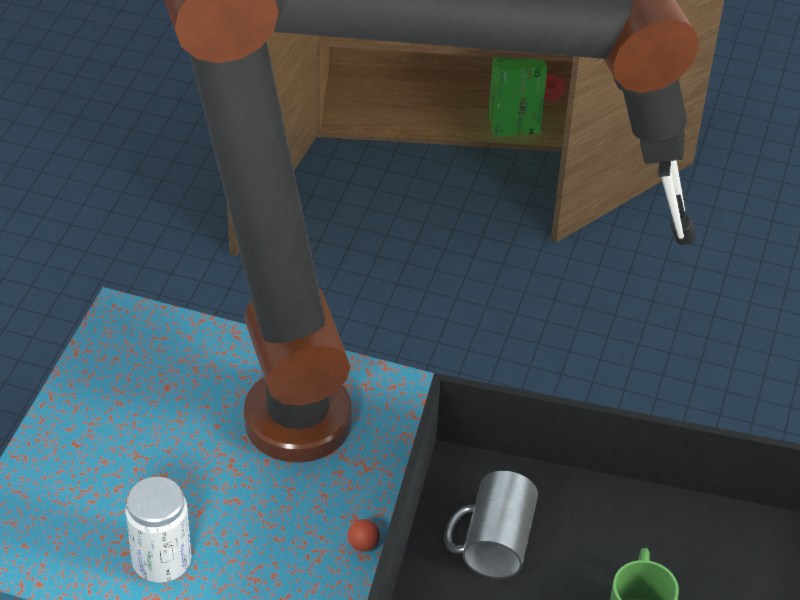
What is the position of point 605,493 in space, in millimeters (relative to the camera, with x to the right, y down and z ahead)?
(259, 244, 2405)

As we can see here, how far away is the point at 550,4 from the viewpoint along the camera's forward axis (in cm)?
210.8

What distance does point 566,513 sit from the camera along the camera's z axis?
238.1 cm

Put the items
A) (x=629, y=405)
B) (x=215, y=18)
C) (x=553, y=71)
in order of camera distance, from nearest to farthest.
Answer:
(x=215, y=18)
(x=629, y=405)
(x=553, y=71)

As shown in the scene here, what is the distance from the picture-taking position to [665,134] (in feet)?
7.498

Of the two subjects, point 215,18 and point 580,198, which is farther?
point 580,198

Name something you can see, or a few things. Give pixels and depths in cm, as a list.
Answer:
- mug (644,581): 226.6 cm
- ball (363,535): 230.8 cm

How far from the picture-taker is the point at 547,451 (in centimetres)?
242.2

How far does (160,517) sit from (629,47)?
2.500 feet

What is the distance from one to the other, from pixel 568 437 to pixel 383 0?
66.9 cm

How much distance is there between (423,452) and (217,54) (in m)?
0.636

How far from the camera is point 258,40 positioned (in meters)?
1.928

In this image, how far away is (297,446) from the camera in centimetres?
240.3

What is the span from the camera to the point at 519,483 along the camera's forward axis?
7.621 feet

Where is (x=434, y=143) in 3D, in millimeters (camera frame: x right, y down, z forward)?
(68, -311, 3785)

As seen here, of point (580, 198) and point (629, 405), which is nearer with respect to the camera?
point (629, 405)

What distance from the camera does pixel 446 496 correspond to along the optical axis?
239.4cm

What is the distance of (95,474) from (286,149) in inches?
21.96
